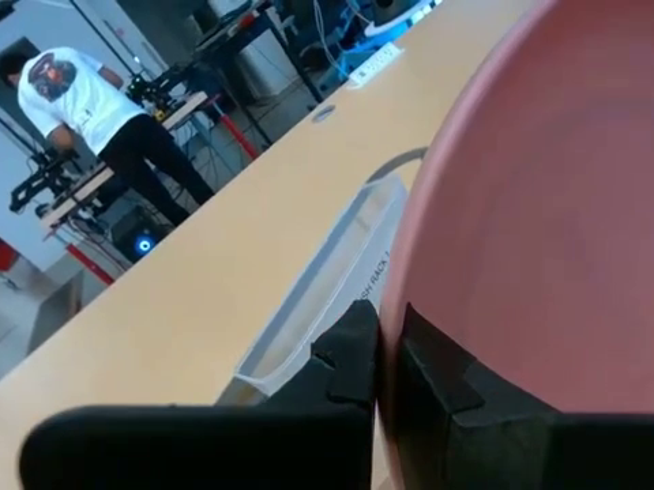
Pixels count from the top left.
Query: Can the camera see the person right now?
Result: Yes
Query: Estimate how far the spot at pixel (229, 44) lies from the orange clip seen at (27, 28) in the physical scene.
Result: There isn't an orange clip in this view.
